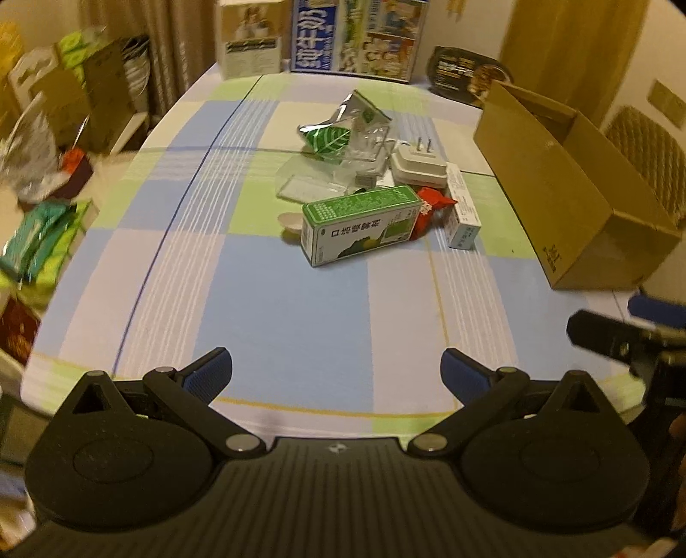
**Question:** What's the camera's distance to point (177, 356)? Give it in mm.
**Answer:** 239 millimeters

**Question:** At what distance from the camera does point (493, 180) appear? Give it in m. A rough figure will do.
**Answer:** 0.45 meters

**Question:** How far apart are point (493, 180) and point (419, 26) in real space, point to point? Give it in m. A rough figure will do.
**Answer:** 0.40 meters

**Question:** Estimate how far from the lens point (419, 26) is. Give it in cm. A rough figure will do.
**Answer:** 53 centimeters

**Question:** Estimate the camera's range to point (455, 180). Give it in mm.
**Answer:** 365 millimeters

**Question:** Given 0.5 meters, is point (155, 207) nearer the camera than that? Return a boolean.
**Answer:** True

